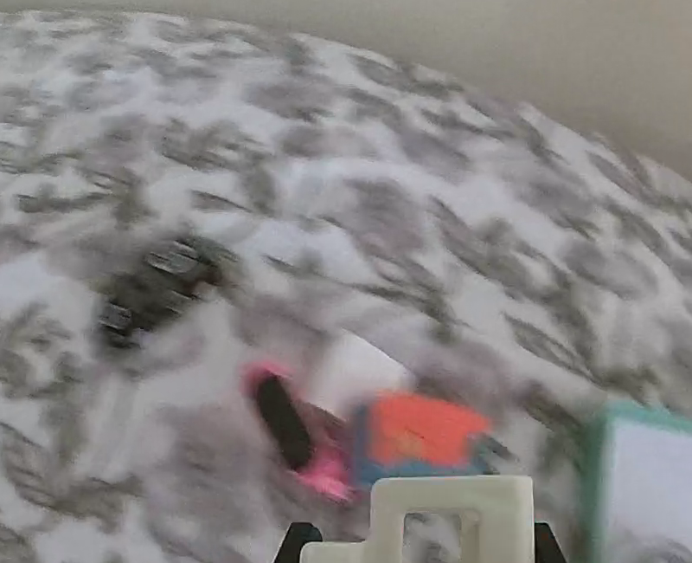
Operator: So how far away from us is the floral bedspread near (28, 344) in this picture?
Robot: 26.5 centimeters.
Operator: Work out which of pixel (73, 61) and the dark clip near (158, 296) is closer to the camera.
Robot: The dark clip near (158, 296), by the look of it.
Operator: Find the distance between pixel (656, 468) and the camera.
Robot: Depth: 24.0 centimeters.
